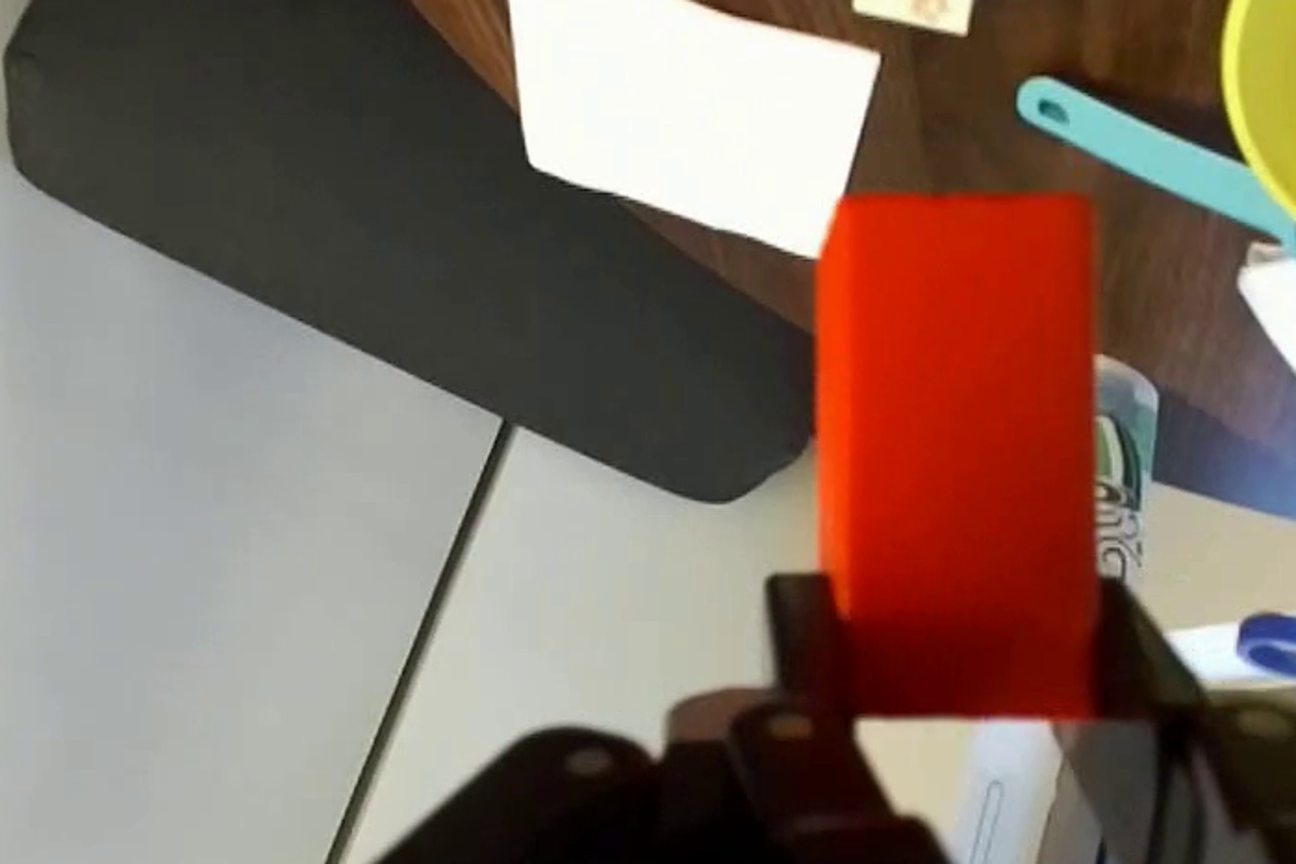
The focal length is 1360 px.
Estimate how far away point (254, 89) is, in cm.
133.0
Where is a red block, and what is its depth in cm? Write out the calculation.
Position in the image: (955, 273)
Edges: (953, 196), (959, 715)
Size in pixels = sqrt((959 - 953)**2 + (715 - 196)**2) = 519 px
Physical size ~ 6.0 cm
Depth = focal length * physical size / size in pixels = 1360 * 6.0 / 519 = 15.7 cm
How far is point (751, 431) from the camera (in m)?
1.532
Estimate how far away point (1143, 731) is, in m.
0.137
